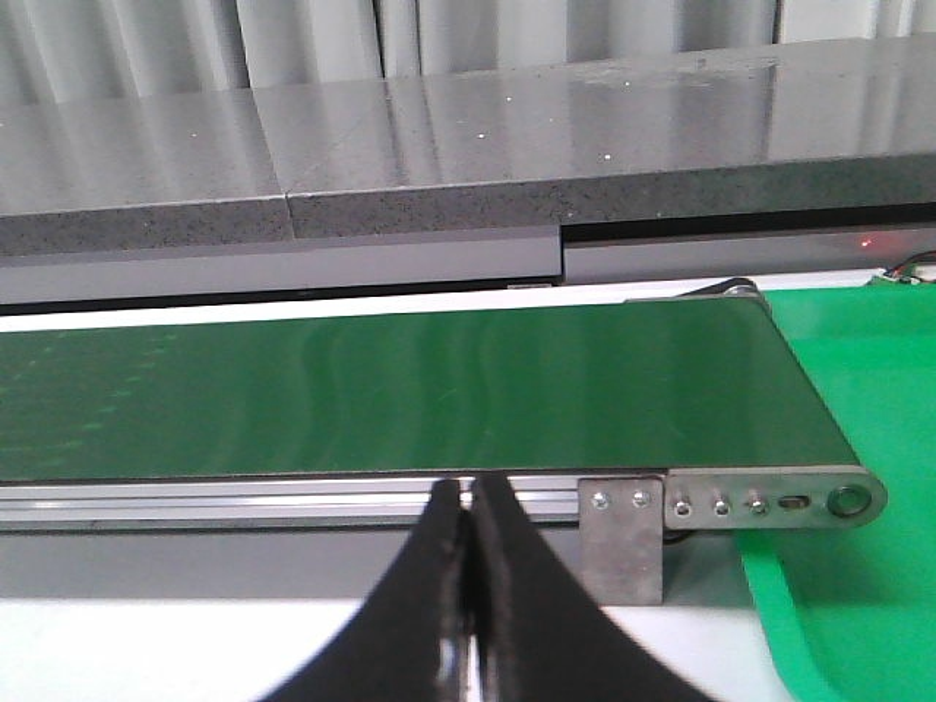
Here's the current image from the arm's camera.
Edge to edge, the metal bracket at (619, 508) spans 0.03 meters.
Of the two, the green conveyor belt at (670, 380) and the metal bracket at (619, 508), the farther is the green conveyor belt.
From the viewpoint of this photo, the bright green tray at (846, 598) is 0.31 meters away.
